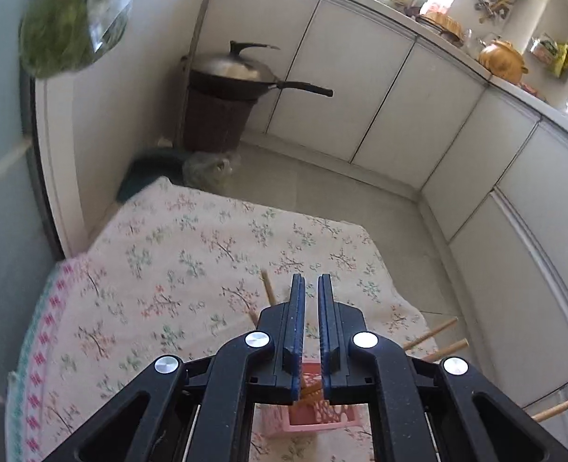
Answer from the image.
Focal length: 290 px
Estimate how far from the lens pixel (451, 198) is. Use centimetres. 109.6 centimeters.
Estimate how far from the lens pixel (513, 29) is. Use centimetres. 97.6 centimeters.
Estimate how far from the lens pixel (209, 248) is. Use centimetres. 45.1 centimeters.
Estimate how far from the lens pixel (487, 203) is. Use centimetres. 87.2 centimeters.
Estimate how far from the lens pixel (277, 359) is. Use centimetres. 8.2 centimeters.
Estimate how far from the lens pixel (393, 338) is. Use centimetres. 44.2 centimeters.
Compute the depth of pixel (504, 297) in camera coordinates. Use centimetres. 70.9 centimeters.
